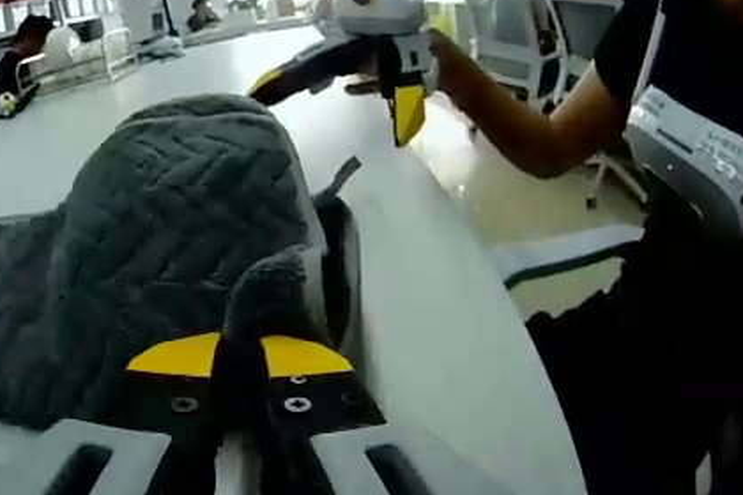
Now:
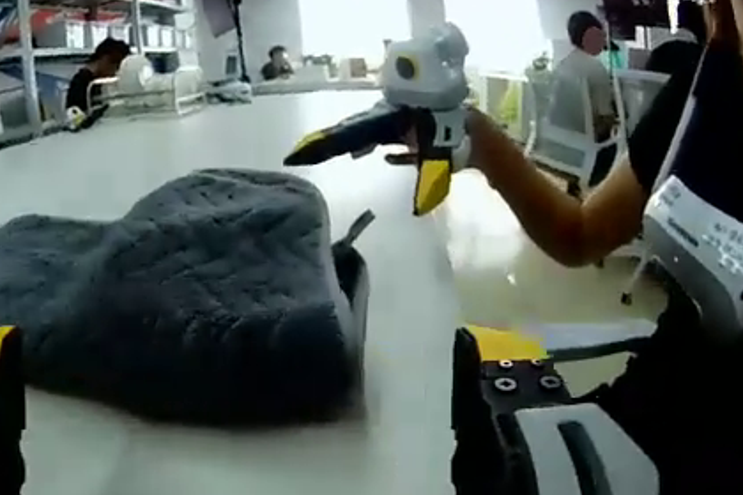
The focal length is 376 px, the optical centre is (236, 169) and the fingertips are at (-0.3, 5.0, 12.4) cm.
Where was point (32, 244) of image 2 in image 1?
out of view
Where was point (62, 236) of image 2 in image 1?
[16, 239]
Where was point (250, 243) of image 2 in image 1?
[222, 207]
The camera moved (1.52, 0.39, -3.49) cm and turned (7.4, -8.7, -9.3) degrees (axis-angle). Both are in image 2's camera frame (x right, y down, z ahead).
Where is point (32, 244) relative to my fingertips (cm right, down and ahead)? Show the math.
Same point in image 1: out of view, so can't triangulate
Depth by eye ≈ 27.9 cm
Right of the camera ≈ -17.1 cm
Down from the camera ≈ 6.3 cm
Offset = (right, down, depth) − fingertips = (-17.1, 6.3, 27.9) − (-0.3, 5.0, 12.4) = (-16.8, 1.3, 15.5) cm
If I closed now, would that point be between the fingertips? no
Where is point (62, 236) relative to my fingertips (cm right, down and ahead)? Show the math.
Same point in image 1: (16, 239)
Lens distortion: too large to triangulate
Depth by eye ≈ 29.4 cm
Right of the camera ≈ -14.8 cm
Down from the camera ≈ 5.7 cm
Offset = (right, down, depth) − fingertips = (-14.8, 5.7, 29.4) − (-0.3, 5.0, 12.4) = (-14.5, 0.7, 17.0) cm
If I closed now, would that point be between the fingertips? no
